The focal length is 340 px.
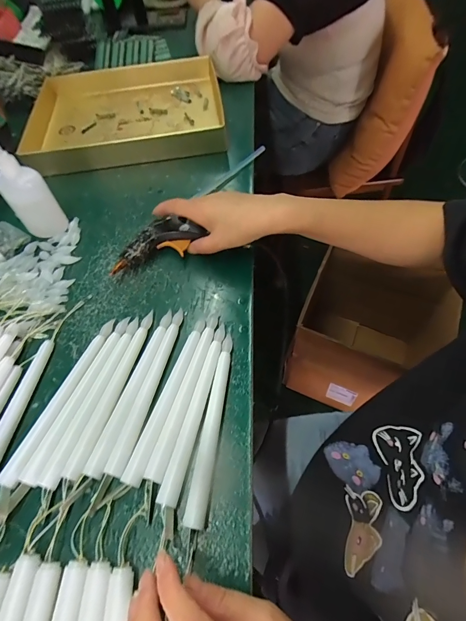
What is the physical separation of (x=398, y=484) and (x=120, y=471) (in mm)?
261

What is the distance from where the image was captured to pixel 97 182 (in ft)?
1.67

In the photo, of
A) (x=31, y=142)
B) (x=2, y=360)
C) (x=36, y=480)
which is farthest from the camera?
(x=31, y=142)

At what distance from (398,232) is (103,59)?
740 mm

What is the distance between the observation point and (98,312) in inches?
15.11

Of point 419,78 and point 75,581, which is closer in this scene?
point 75,581

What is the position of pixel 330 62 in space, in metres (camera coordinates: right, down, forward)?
(0.223, -0.567, 0.775)

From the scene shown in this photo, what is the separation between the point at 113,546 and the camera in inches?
10.41

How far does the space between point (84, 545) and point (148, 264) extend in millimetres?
286

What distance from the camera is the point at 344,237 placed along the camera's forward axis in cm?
36.3

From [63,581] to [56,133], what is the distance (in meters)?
0.63

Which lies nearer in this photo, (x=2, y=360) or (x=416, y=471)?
(x=416, y=471)

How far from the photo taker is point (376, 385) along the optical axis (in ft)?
2.70

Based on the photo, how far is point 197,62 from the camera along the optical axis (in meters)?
0.61

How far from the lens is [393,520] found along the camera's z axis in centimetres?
32.2

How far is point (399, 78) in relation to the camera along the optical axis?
0.76 meters

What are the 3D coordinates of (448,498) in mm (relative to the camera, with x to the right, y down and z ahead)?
(164, 144, 258)

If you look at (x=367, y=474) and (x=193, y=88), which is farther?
(x=193, y=88)

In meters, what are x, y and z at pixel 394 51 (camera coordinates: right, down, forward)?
(0.377, -0.602, 0.788)

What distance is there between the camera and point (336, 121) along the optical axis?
0.90 m

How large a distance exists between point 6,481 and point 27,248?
0.920 feet

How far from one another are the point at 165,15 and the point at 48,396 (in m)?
0.92

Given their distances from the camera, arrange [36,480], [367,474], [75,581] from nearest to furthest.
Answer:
[75,581] → [36,480] → [367,474]
